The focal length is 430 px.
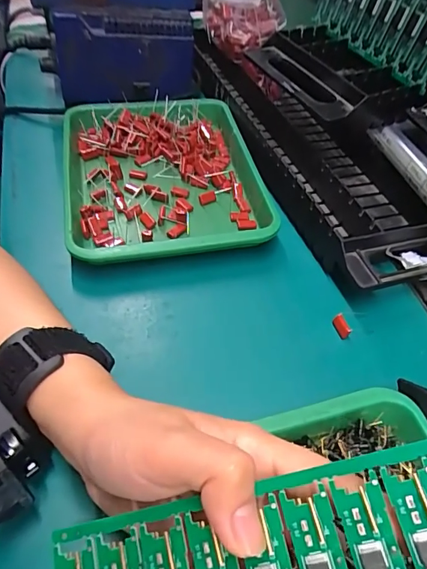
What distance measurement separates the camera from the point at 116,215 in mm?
362

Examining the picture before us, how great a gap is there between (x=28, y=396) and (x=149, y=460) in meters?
0.085

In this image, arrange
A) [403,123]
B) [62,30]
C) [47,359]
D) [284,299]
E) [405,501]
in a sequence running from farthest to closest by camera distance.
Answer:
[62,30] → [403,123] → [284,299] → [47,359] → [405,501]

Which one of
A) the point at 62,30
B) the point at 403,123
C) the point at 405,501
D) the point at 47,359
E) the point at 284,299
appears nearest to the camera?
the point at 405,501

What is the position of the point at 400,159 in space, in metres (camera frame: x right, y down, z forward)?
(0.160, -0.107, 0.369)

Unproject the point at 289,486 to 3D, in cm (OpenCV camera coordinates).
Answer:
(2.5, 6.7, 13.9)

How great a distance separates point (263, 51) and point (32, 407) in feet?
1.294

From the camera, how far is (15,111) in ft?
1.517

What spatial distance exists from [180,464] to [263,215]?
260mm

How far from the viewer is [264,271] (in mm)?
341

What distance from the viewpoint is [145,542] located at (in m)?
0.144

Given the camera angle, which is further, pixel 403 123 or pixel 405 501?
pixel 403 123

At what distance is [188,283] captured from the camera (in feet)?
1.073

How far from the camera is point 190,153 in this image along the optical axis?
0.409 metres

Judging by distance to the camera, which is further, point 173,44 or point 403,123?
point 173,44

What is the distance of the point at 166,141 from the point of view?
0.417 m

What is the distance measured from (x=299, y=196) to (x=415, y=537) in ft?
0.884

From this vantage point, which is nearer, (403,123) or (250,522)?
(250,522)

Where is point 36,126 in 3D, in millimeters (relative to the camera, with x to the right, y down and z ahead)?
(-185, -164, 453)

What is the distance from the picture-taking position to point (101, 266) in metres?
0.328

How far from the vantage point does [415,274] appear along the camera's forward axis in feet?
1.007

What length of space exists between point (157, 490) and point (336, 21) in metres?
0.465

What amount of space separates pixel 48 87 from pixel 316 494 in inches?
20.89
